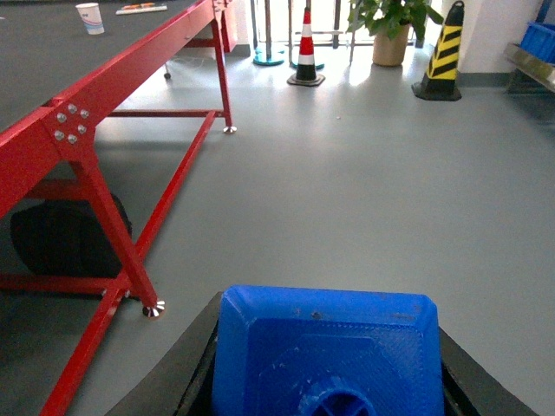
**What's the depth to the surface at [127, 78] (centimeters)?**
approx. 100.0 cm

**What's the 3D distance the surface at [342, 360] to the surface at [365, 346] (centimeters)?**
approx. 0.5 cm

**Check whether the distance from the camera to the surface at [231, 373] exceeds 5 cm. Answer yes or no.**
yes

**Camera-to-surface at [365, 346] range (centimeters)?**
approx. 6.4 cm

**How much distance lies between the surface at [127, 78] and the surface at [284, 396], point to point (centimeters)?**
approx. 112.7 cm

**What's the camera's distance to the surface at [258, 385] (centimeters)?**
approx. 6.2 cm

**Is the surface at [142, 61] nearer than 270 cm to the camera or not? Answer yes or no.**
yes

